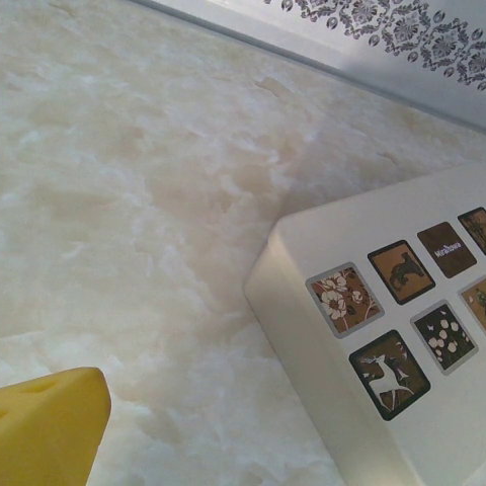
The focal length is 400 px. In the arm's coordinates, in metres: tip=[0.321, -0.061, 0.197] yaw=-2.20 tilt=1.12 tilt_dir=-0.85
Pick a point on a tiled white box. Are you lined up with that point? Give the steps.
Tiled white box: pixel (443, 435)
Where the gripper would land if it went straight down: (180, 470)
Offset right in the image ≈ 0.123 m
Offset up in the image ≈ 0.014 m
Image right, in the arm's axes = (cos(yaw), sin(yaw)) = (cos(-2.20), sin(-2.20)) = (-0.589, -0.808)
Image up, in the arm's axes = (-sin(yaw), cos(yaw)) = (0.808, -0.589)
Move = offset right × image right + offset up × image up = 0.123 × (-0.589, -0.808) + 0.014 × (0.808, -0.589) = (-0.061, -0.108) m
New position = tip + move = (0.321, -0.061) + (-0.061, -0.108) = (0.260, -0.169) m
Distance to move = √((-0.061)² + (-0.108)²) = 0.124 m
Lined up (within 0.02 m)? 0.124 ≥ 0.02, so no
